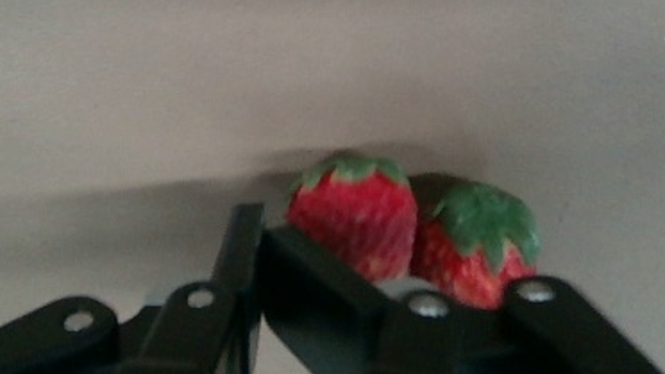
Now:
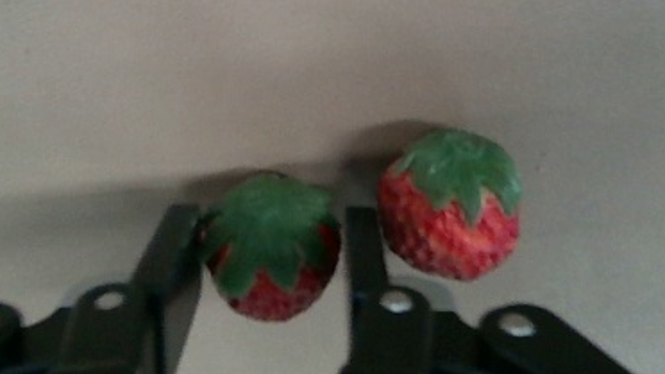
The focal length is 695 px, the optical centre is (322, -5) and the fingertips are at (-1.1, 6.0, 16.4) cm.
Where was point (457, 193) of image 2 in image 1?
[482, 242]
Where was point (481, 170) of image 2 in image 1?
[505, 223]
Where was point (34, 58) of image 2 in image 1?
[82, 79]
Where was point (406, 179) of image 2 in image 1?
[435, 226]
